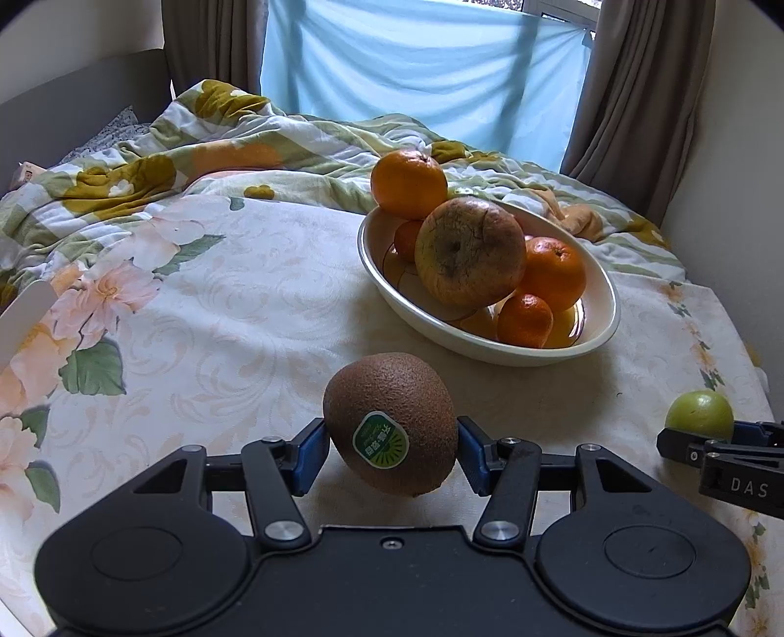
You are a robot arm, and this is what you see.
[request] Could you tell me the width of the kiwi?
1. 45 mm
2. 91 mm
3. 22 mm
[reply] 1. 45 mm
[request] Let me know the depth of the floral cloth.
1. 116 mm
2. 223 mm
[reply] 2. 223 mm
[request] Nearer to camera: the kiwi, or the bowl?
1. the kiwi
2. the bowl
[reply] 1. the kiwi
